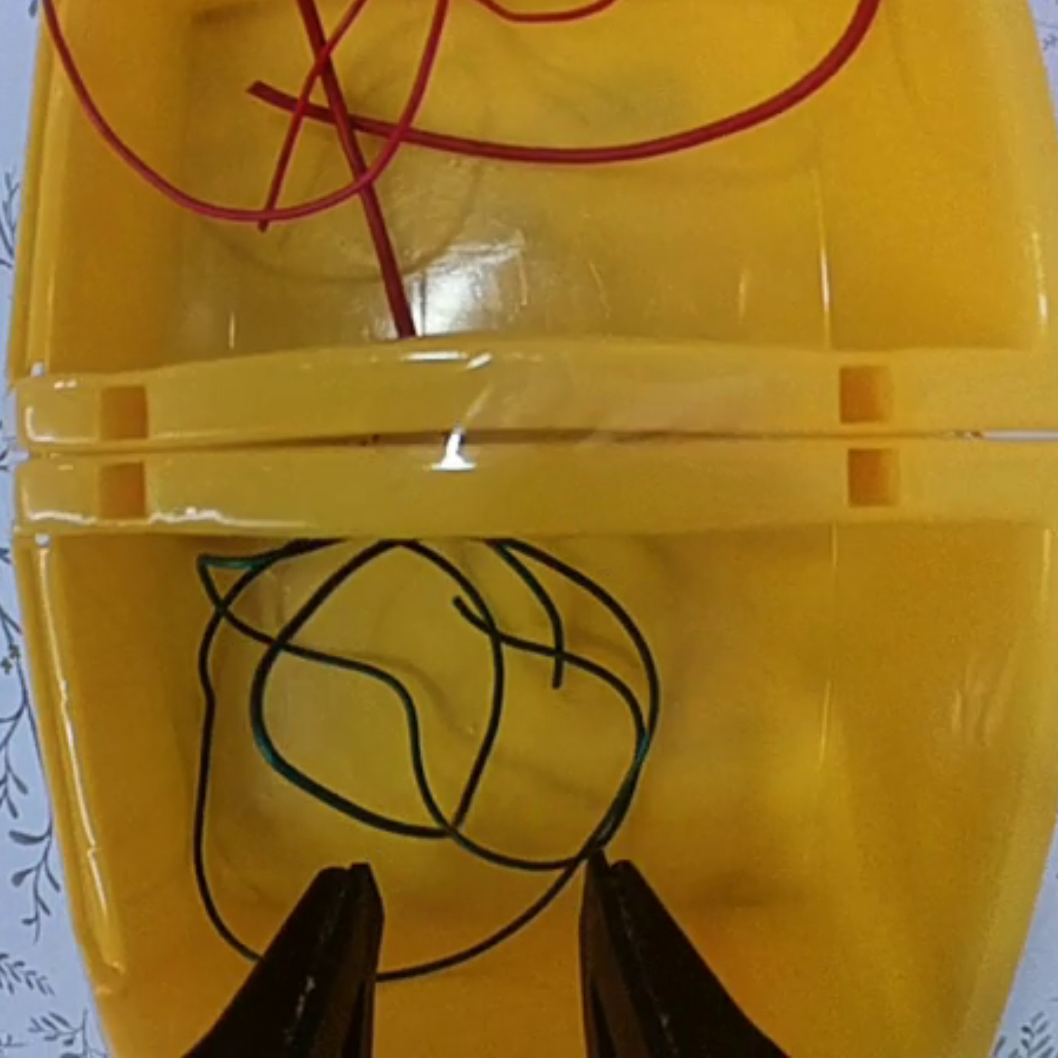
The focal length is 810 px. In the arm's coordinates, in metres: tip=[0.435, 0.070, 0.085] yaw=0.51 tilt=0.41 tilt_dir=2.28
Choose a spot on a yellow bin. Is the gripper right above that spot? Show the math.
Yellow bin: at (714, 374)
Where the gripper would land: (501, 720)
Error right in the image ≈ 0.028 m
Error up in the image ≈ 0.065 m
Image right, in the arm's axes = (cos(yaw), sin(yaw)) = (cos(0.51), sin(0.51)) = (0.873, 0.488)
Image up, in the arm's axes = (-sin(yaw), cos(yaw)) = (-0.488, 0.873)
Move = error right × image right + error up × image up = 0.028 × (0.873, 0.488) + 0.065 × (-0.488, 0.873) = (-0.007, 0.070) m
Target = tip + move = (0.435, 0.070) + (-0.007, 0.070) = (0.428, 0.140) m
Length of the move = √((-0.007)² + 0.070²) = 0.070 m
Lined up (within 0.02 m)? 0.070 ≥ 0.02, so no
